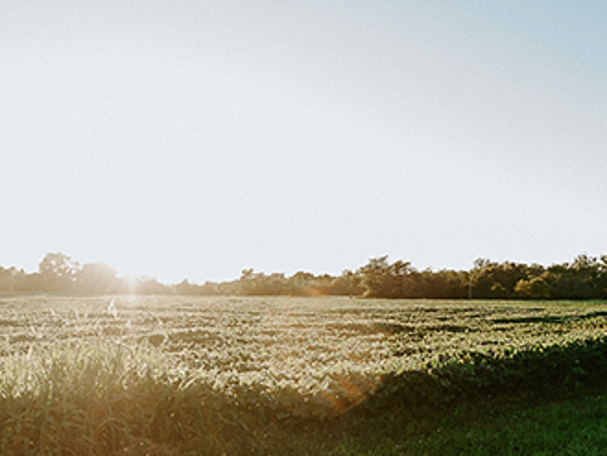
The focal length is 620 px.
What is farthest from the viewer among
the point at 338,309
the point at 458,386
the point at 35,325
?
the point at 338,309

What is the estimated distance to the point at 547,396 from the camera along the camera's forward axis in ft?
33.2

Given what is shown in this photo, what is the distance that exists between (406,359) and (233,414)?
10.6 ft

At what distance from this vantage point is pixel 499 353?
10.1 meters

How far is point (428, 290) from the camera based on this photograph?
56.5 m

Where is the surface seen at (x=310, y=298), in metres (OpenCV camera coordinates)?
(1.25, 5.93, 55.24)

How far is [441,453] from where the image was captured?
22.9 ft

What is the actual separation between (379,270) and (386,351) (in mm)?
47294

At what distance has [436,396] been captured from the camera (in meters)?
8.81

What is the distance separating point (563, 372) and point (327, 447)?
5624 millimetres

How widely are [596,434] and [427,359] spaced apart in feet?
10.4

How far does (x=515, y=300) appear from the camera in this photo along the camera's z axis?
5128 centimetres

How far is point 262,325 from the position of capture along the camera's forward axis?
78.3 feet

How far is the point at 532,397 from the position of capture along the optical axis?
990cm

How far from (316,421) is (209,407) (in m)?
1.26

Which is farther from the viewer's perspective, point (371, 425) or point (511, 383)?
point (511, 383)

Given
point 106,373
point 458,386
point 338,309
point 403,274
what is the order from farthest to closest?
point 403,274
point 338,309
point 458,386
point 106,373

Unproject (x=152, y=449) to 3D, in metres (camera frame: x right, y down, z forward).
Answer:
(-1.27, 2.12, 6.75)

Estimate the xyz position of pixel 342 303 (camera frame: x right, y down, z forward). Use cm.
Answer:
(304, 528, 4502)

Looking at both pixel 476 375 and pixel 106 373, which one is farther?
pixel 476 375

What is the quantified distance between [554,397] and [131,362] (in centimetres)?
648

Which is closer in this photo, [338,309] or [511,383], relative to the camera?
[511,383]

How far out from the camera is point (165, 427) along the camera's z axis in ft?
23.7
